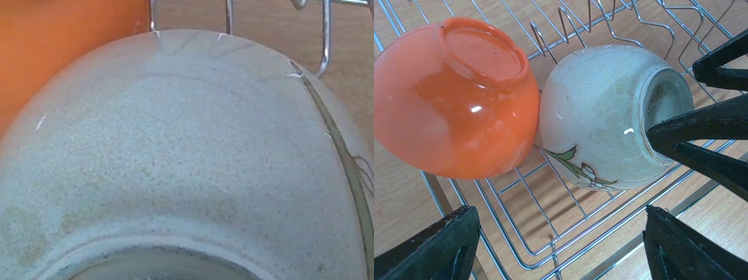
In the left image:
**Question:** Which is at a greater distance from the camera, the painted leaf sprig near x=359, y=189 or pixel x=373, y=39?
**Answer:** Pixel x=373, y=39 lies farther out.

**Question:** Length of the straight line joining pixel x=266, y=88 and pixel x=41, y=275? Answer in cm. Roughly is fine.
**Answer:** 6cm or so.

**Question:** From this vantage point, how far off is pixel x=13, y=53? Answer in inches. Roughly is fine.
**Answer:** Somewhere near 5in.

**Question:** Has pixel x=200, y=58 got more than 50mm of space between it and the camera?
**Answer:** yep

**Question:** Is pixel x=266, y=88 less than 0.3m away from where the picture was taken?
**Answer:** yep

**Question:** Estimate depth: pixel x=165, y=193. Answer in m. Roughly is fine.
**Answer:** About 0.09m from the camera.

